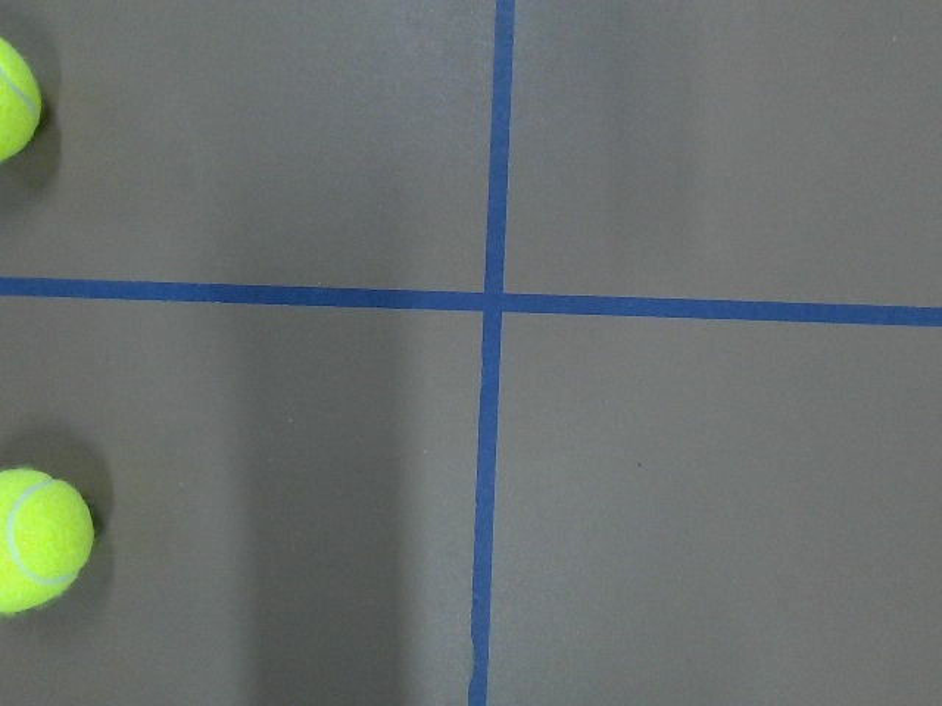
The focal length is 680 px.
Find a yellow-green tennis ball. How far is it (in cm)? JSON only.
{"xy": [47, 533], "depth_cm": 32.3}
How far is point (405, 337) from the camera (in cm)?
36.3
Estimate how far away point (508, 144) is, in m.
0.36
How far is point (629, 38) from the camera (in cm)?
35.5
